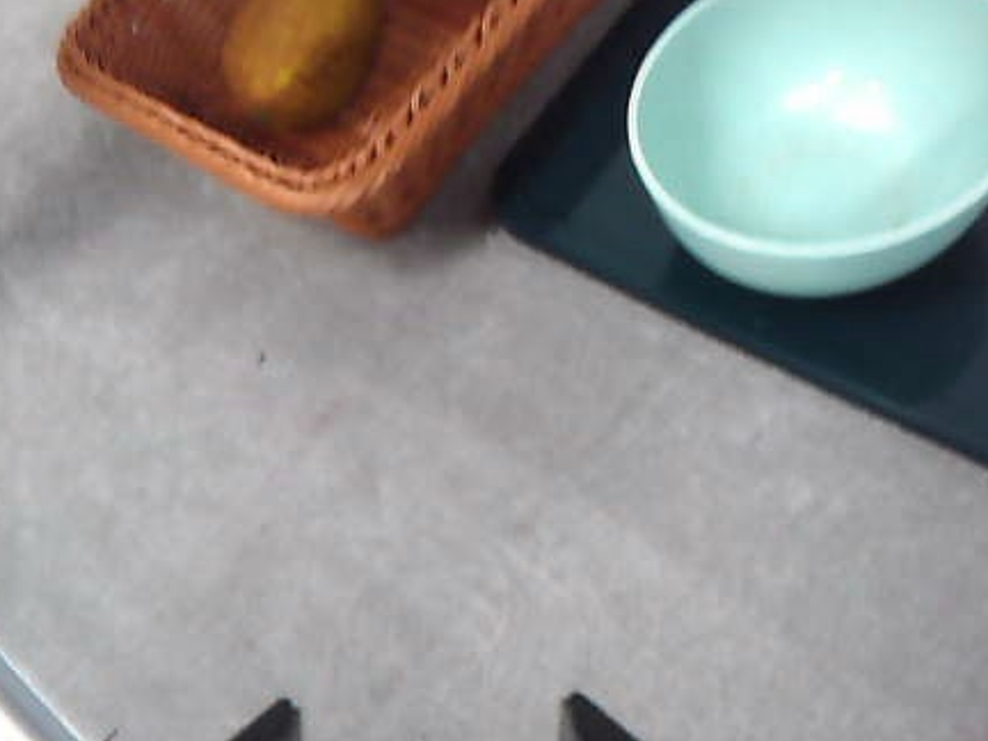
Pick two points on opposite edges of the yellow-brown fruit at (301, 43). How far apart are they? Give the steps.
Real span ≈ 5.5 cm
Edges: (243, 7), (361, 81)
Span in pixels = √((361 − 243)² + (81 − 7)²) = 139 px
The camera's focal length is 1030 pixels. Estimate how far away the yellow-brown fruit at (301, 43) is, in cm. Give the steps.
Distance = focal length × real span ÷ span in pixels = 1030 × 5.5 ÷ 139 = 40.8 cm
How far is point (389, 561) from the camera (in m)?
0.36
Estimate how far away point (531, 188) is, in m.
0.41
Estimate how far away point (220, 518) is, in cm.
39.3
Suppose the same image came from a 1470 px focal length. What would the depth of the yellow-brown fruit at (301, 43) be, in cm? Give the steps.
Distance = focal length × real span ÷ span in pixels = 1470 × 5.5 ÷ 139 = 58.2 cm
